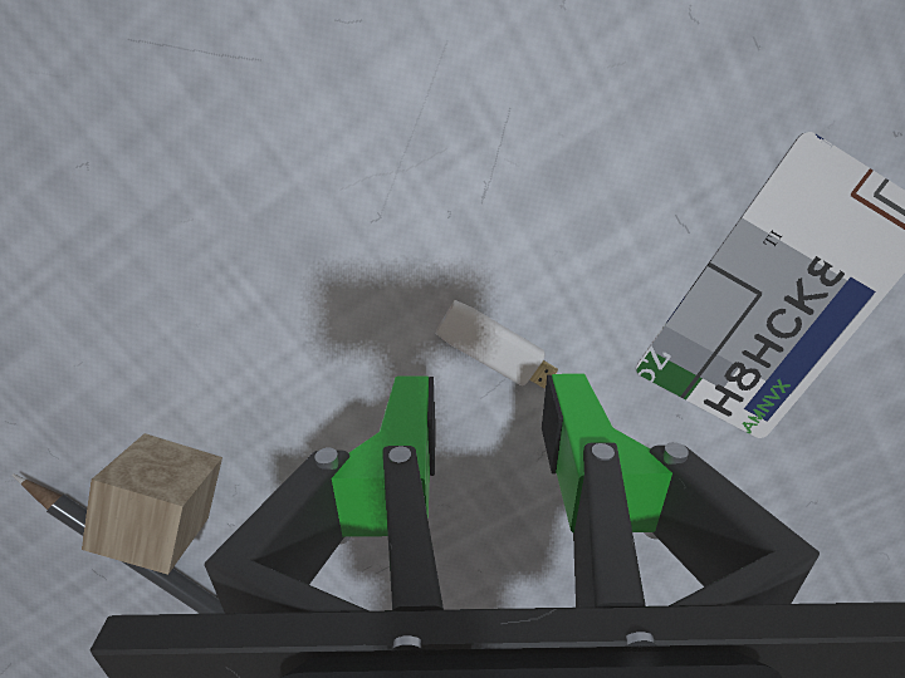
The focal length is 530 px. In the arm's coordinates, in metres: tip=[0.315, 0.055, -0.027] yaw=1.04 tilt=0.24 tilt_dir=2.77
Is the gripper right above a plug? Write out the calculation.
Plug: pixel (494, 345)
Spot straight below the gripper: (485, 359)
Gap right in the picture ≈ 0.003 m
Gap up in the picture ≈ 0.004 m
Picture right, in the arm's axes = (cos(yaw), sin(yaw)) = (cos(1.04), sin(1.04)) = (0.506, 0.862)
Picture up, in the arm's axes = (-sin(yaw), cos(yaw)) = (-0.862, 0.506)
Move = gap right × picture right + gap up × picture up = 0.003 × (0.506, 0.862) + 0.004 × (-0.862, 0.506) = (-0.002, 0.005) m
Goal = tip + move = (0.315, 0.055) + (-0.002, 0.005) = (0.313, 0.060) m
Distance to move = √((-0.002)² + 0.005²) = 0.005 m
Lined up (within 0.02 m)? 0.005 < 0.02, so yes
